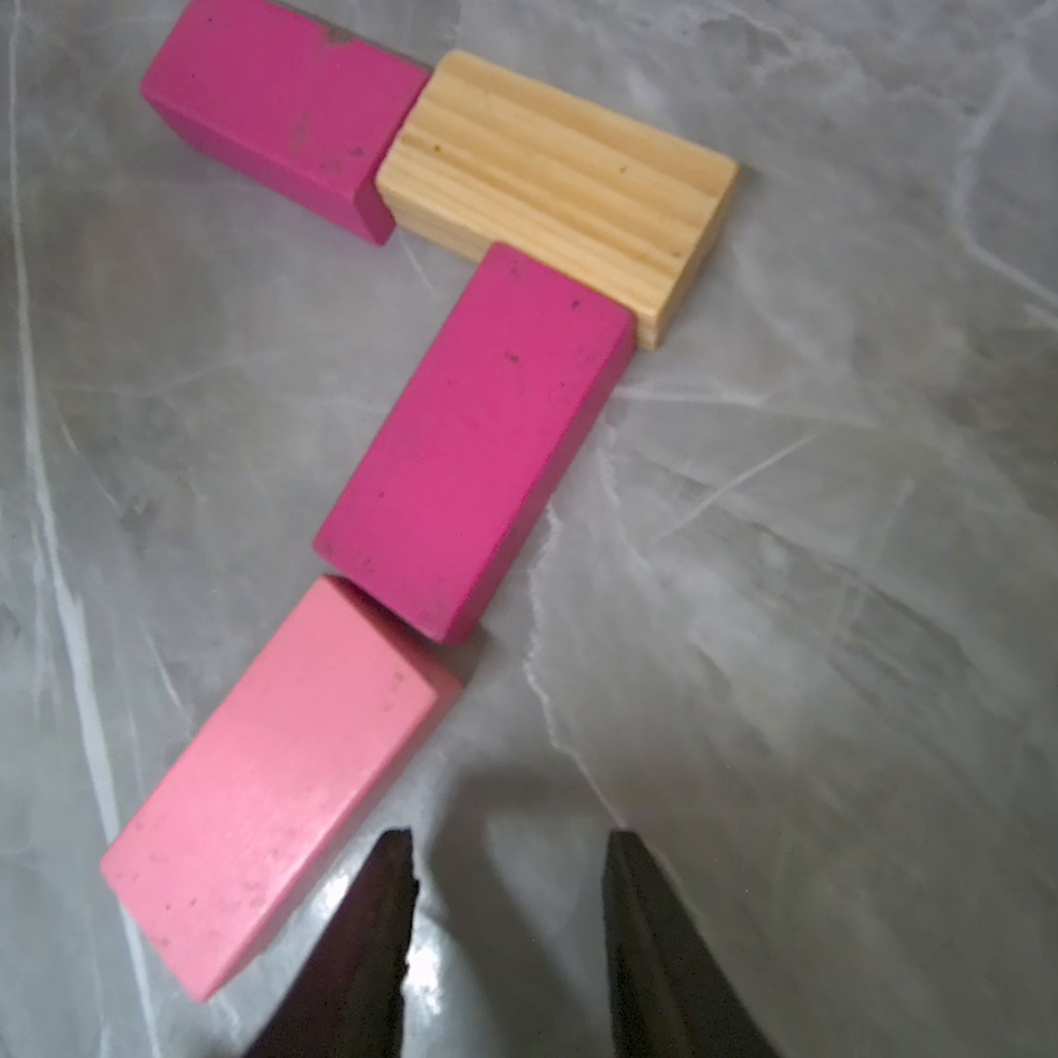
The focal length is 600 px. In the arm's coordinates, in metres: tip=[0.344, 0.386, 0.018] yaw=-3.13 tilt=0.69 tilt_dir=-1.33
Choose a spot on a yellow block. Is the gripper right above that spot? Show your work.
Yellow block: pixel (524, 167)
Spot straight below the gripper: (521, 853)
Gap right in the image ≈ 0.003 m
Gap up in the image ≈ 0.110 m
Image right, in the arm's axes = (cos(yaw), sin(yaw)) = (cos(-3.13), sin(-3.13)) = (-1.000, -0.012)
Image up, in the arm's axes = (-sin(yaw), cos(yaw)) = (0.012, -1.000)
Move = gap right × image right + gap up × image up = 0.003 × (-1.000, -0.012) + 0.110 × (0.012, -1.000) = (-0.002, -0.110) m
Target = tip + move = (0.344, 0.386) + (-0.002, -0.110) = (0.342, 0.276) m
Length of the move = √((-0.002)² + (-0.110)²) = 0.110 m
Lined up (within 0.02 m)? 0.110 ≥ 0.02, so no
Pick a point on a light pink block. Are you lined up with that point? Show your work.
Light pink block: pixel (271, 90)
Spot straight below the gripper: (521, 853)
Gap right in the image ≈ -0.047 m
Gap up in the image ≈ 0.134 m
Image right, in the arm's axes = (cos(yaw), sin(yaw)) = (cos(-3.13), sin(-3.13)) = (-1.000, -0.012)
Image up, in the arm's axes = (-sin(yaw), cos(yaw)) = (0.012, -1.000)
Move = gap right × image right + gap up × image up = -0.047 × (-1.000, -0.012) + 0.134 × (0.012, -1.000) = (0.049, -0.133) m
Target = tip + move = (0.344, 0.386) + (0.049, -0.133) = (0.393, 0.253) m
Length of the move = √(0.049² + (-0.133)²) = 0.142 m
Lined up (within 0.02 m)? 0.142 ≥ 0.02, so no
